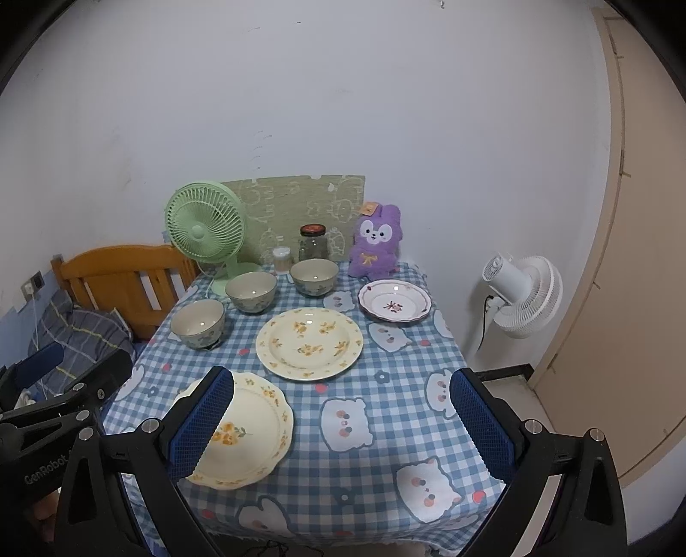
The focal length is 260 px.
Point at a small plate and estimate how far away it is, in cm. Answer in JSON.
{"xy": [305, 343], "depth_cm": 52.5}
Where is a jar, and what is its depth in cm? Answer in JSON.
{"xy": [313, 240], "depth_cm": 70.3}
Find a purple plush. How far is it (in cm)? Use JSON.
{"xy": [377, 232], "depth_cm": 69.5}
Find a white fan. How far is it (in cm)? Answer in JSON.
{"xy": [527, 285], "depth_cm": 66.9}
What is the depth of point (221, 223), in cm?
53.0
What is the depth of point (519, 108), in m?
0.539
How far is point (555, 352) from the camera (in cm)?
99.3
